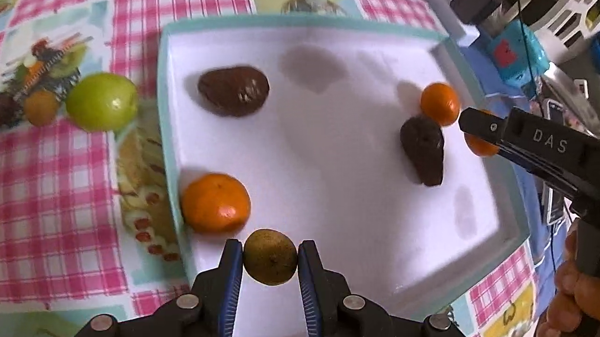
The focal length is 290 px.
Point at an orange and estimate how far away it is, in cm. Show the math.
Pixel: (216, 205)
Opposite edges: (180, 203), (250, 203)
Span in the image = 250 − 180 = 70 px
True span ≈ 3.6 cm
Distance = focal length × true span ÷ span in the image = 290 × 3.6 ÷ 70 = 14.9 cm
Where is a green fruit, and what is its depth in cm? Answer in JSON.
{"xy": [102, 101], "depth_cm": 14.4}
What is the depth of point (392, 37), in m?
0.241
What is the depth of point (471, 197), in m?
0.216
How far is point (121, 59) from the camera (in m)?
0.189
